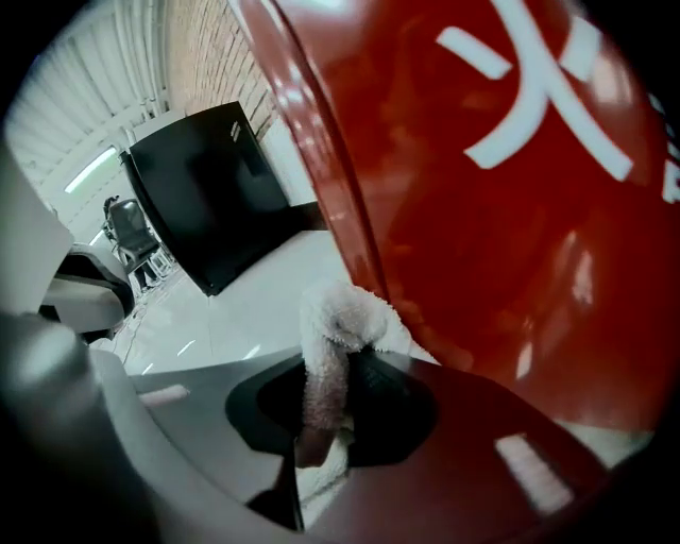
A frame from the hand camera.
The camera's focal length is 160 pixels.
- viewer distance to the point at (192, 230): 33.3 centimetres
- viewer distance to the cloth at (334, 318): 9.0 centimetres
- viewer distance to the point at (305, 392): 7.5 centimetres
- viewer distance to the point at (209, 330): 28.6 centimetres
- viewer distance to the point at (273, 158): 42.7 centimetres
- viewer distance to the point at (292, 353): 8.0 centimetres
